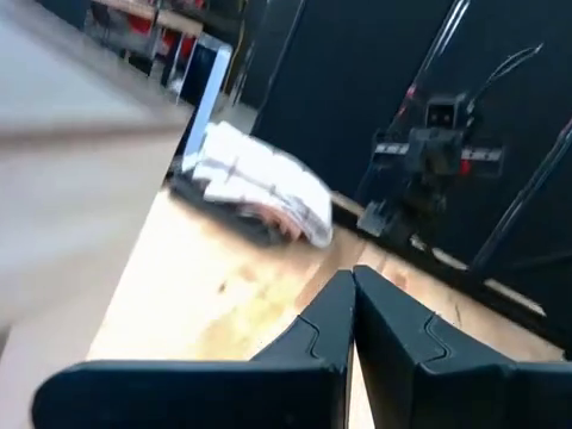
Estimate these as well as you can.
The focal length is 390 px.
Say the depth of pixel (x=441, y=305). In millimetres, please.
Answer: 617
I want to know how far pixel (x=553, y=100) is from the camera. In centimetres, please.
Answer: 111
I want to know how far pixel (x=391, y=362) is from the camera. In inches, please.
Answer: 3
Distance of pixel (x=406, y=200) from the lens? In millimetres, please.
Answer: 695
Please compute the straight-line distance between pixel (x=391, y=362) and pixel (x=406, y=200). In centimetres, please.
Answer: 66
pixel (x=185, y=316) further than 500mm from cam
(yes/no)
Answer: no
